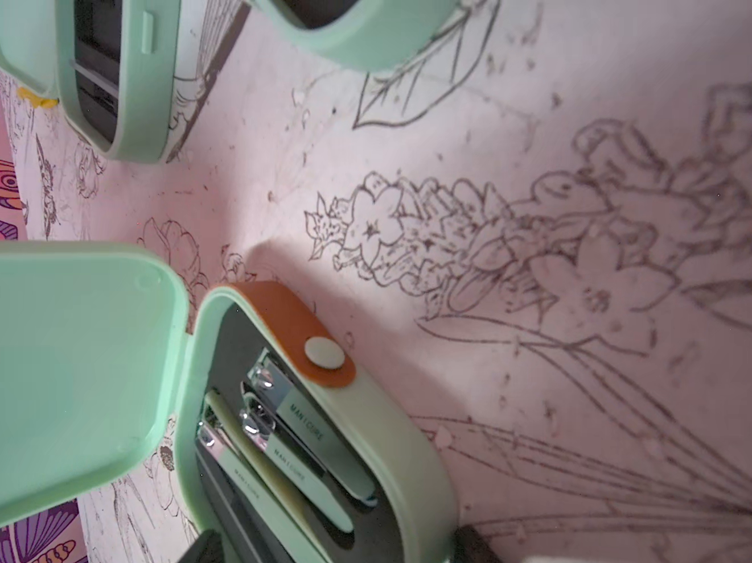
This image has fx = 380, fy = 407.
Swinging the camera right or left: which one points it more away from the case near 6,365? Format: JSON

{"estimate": "right"}

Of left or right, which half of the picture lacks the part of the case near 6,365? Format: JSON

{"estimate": "right"}

